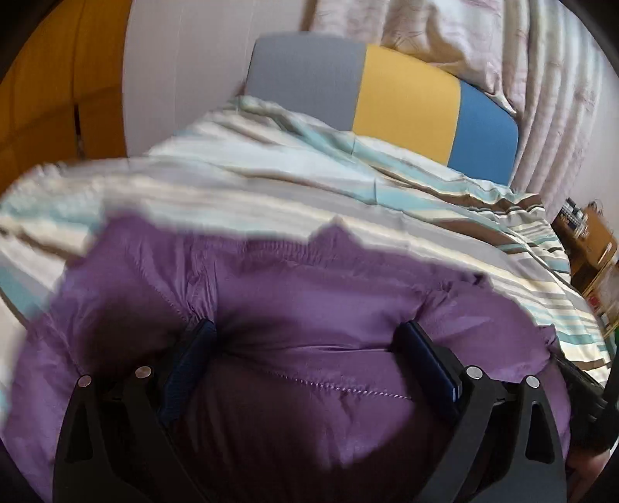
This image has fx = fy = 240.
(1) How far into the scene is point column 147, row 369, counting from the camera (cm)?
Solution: Around 6.3 cm.
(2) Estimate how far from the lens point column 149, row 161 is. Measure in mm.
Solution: Depth: 288 mm.
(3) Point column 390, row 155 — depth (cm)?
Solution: Around 68.7 cm.
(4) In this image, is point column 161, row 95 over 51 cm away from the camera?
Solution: yes
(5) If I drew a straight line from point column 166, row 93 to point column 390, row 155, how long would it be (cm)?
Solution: That's roughly 117.8 cm.
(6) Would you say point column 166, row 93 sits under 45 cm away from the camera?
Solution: no
